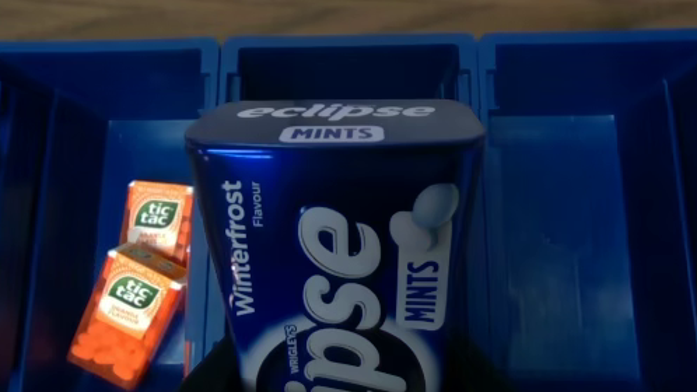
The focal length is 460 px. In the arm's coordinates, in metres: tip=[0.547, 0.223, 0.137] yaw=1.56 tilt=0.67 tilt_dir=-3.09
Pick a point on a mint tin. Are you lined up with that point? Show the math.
Mint tin: at (339, 282)
Spot straight below the gripper: (358, 327)
Offset right in the image ≈ -0.001 m
Offset up in the image ≈ 0.011 m
Image right, in the arm's axes = (cos(yaw), sin(yaw)) = (cos(1.56), sin(1.56)) = (0.011, 1.000)
Image up, in the arm's axes = (-sin(yaw), cos(yaw)) = (-1.000, 0.011)
Move = offset right × image right + offset up × image up = -0.001 × (0.011, 1.000) + 0.011 × (-1.000, 0.011) = (-0.011, -0.001) m
Target = tip + move = (0.547, 0.223) + (-0.011, -0.001) = (0.536, 0.222) m
Length of the move = √((-0.011)² + (-0.001)²) = 0.011 m
Lined up (within 0.02 m)? 0.011 < 0.02, so yes
